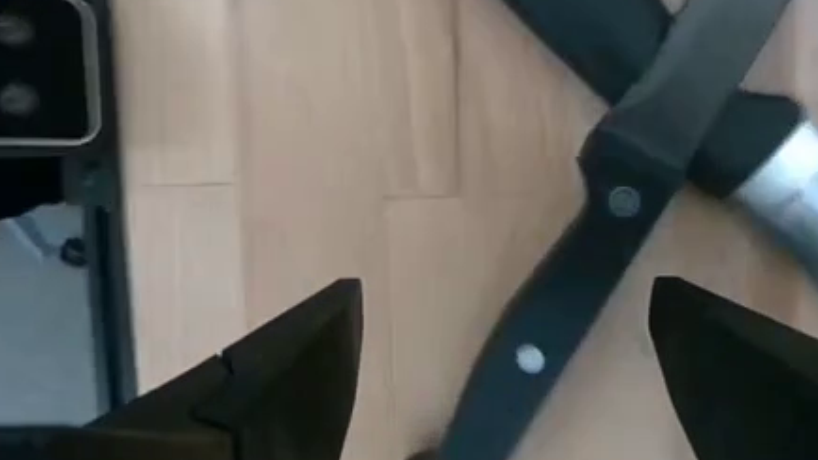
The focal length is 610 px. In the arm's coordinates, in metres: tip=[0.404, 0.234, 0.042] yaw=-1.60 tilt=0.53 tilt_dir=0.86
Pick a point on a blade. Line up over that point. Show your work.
Blade: pixel (662, 115)
Going straight down, the gripper lands at: (528, 287)
Offset right in the picture ≈ 0.026 m
Offset up in the picture ≈ 0.034 m
Picture right, in the arm's axes = (cos(yaw), sin(yaw)) = (cos(-1.60), sin(-1.60)) = (-0.029, -1.000)
Picture up, in the arm's axes = (-sin(yaw), cos(yaw)) = (1.000, -0.029)
Move = offset right * picture right + offset up * picture up = 0.026 * (-0.029, -1.000) + 0.034 * (1.000, -0.029) = (0.033, -0.027) m
Goal = tip + move = (0.404, 0.234) + (0.033, -0.027) = (0.437, 0.207) m
Distance to move = sqrt(0.033^2 + (-0.027)^2) = 0.043 m
Lined up before the move (within 0.02 m)? 0.043 >= 0.02, so no
